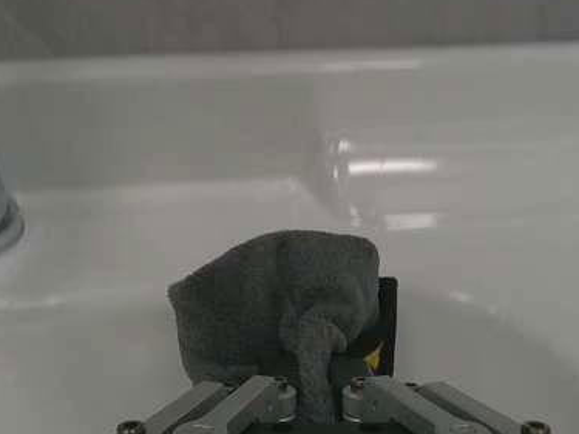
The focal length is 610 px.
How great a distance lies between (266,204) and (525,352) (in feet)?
0.50

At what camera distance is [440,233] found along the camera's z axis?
0.32 metres

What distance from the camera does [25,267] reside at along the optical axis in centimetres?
28.7

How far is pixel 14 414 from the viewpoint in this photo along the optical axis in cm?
27.5

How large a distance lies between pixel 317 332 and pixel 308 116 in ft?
0.57

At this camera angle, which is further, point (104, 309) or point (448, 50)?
point (448, 50)

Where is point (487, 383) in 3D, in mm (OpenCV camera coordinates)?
(91, 77, 275)

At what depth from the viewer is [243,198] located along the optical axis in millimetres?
336

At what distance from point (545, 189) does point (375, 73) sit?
11.5 centimetres

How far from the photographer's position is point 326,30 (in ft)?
1.10

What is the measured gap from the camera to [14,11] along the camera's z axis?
0.30m

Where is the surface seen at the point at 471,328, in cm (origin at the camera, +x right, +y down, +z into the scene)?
(8.7, 5.3, 28.6)

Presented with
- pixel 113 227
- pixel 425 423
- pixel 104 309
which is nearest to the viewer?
pixel 425 423

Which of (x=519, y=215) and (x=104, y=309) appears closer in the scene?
(x=104, y=309)

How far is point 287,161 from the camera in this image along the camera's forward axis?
341 mm

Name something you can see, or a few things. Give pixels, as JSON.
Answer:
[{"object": "dark grey towel", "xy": [269, 300]}]

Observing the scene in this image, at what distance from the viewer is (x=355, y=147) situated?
1.093 feet

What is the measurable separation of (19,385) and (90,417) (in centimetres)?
3.6
